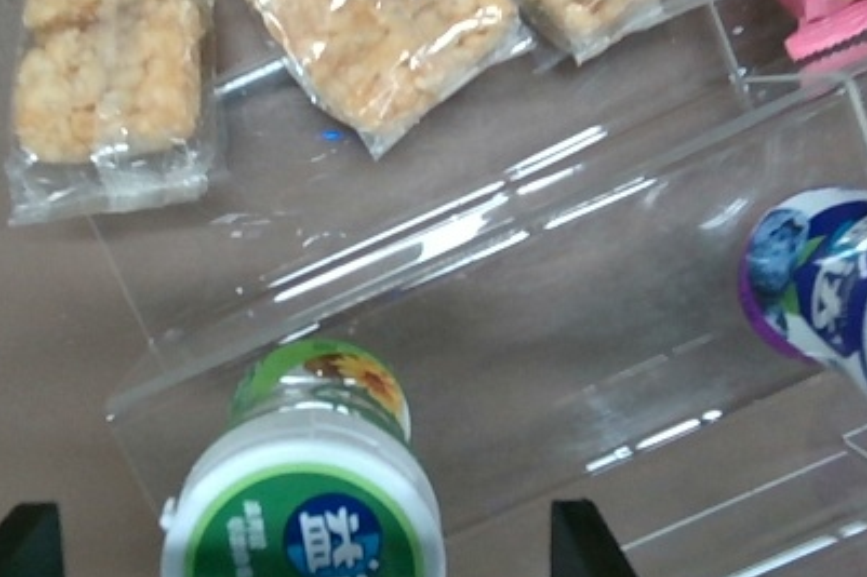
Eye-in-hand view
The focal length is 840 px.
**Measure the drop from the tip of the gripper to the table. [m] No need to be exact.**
~0.17 metres

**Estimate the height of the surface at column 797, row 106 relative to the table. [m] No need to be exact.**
~0.08 metres

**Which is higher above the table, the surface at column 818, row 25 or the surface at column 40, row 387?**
the surface at column 818, row 25

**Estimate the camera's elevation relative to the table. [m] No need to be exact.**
~0.32 metres

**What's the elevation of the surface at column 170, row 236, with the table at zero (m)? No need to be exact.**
~0.00 metres

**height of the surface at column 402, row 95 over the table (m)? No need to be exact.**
~0.05 metres

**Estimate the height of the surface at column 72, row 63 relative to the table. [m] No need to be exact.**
~0.04 metres

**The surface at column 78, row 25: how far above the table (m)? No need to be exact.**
~0.04 metres

